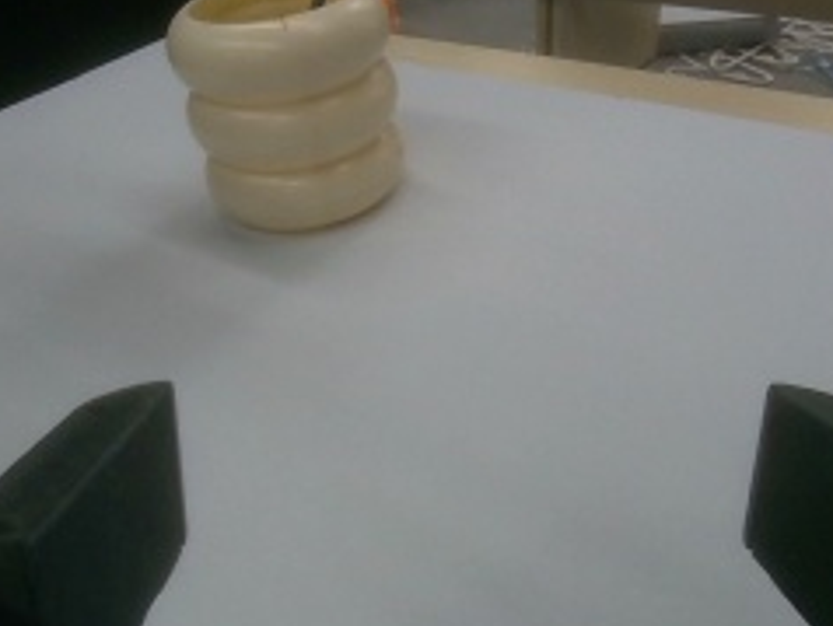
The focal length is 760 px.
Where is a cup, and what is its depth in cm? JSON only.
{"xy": [278, 64], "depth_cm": 31.9}
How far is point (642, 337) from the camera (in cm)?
29.3
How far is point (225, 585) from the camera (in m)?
0.23
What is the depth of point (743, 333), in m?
0.29
